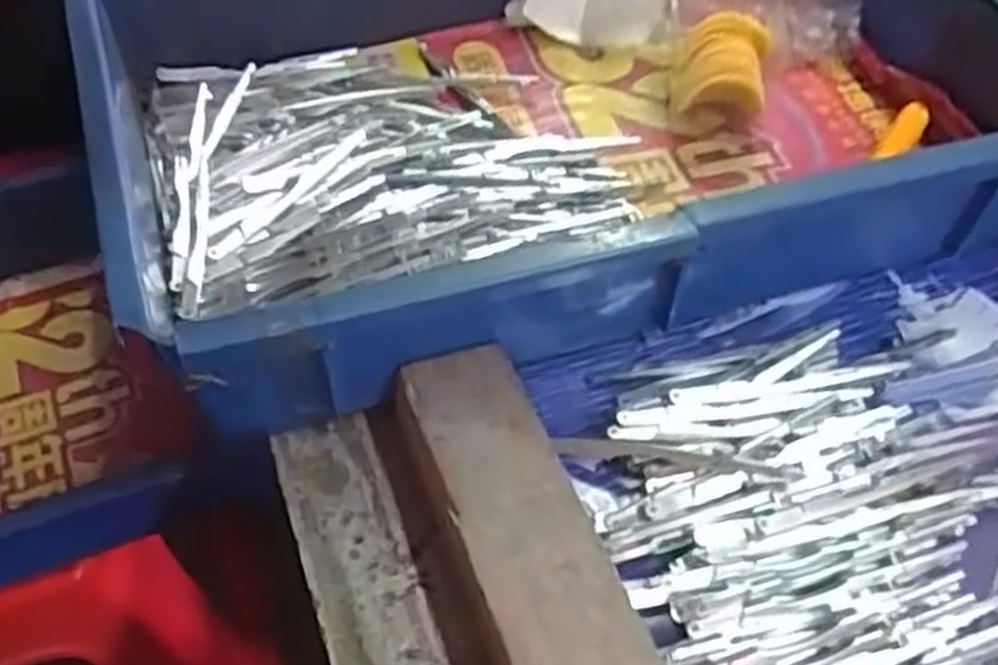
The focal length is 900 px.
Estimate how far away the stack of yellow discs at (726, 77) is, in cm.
47.2
